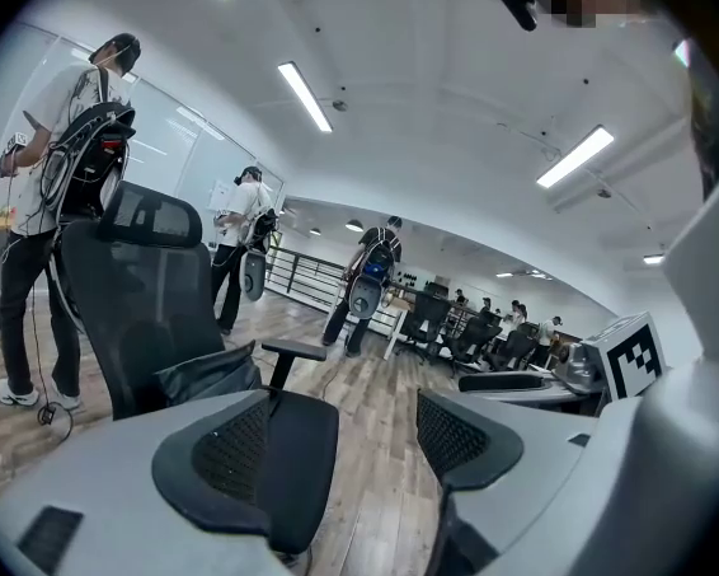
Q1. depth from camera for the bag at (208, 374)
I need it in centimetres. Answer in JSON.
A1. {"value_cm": 38.8}

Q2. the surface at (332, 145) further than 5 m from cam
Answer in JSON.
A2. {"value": false}

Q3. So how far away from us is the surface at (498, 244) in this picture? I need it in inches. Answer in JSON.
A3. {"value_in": 120.8}

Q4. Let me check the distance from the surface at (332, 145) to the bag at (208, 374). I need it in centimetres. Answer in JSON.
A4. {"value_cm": 449.2}

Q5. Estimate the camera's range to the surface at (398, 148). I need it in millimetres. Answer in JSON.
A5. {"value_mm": 3179}

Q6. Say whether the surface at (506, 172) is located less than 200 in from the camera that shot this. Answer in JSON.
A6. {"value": true}

